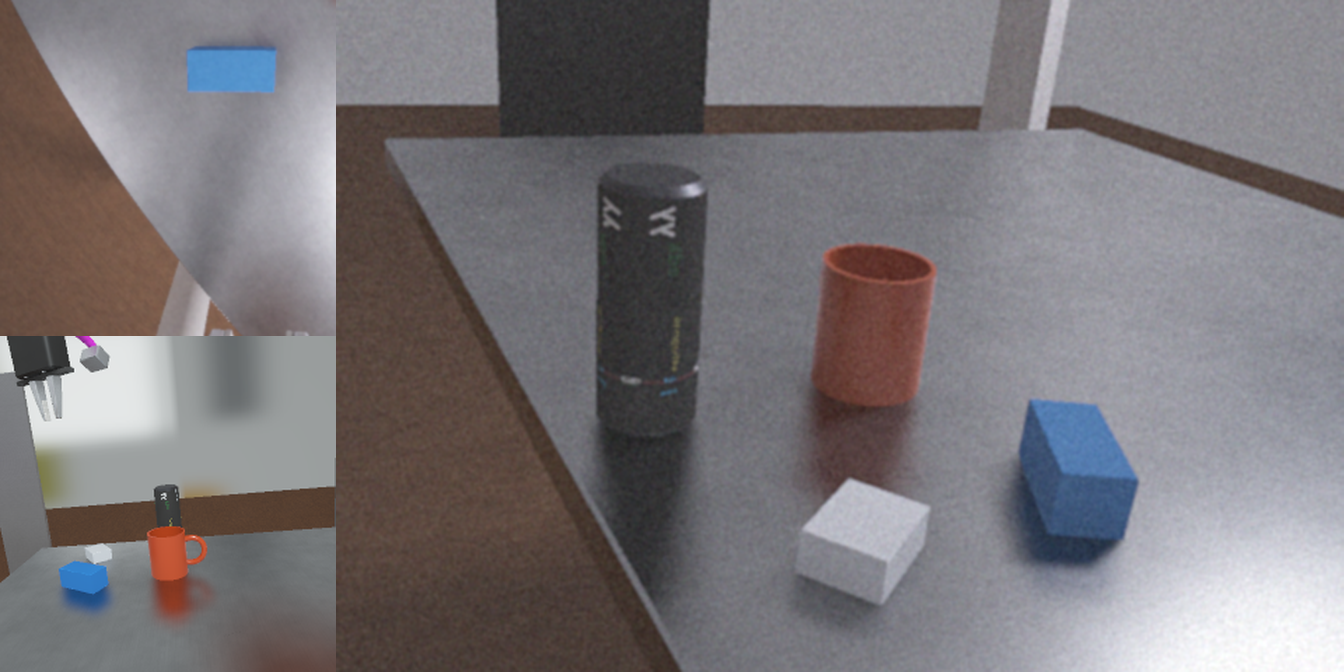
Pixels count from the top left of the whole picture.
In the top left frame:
From the point at (325, 307), how far is the block at pixel (231, 68), in inches? Digits only. 12.9
Which is the more faraway one, the point at (110, 61) or the block at pixel (231, 68)? point at (110, 61)
Is it the point at (133, 299) or the point at (333, 2) that's closer to the camera? point at (333, 2)
Out of the point at (19, 212) and the point at (325, 307), which is closer in? point at (325, 307)
Estimate how far from the lens the point at (19, 40) is. [inches] Digits only. 49.6
What is the distance between the camera and the point at (107, 36), in inches? Digits only. 14.4
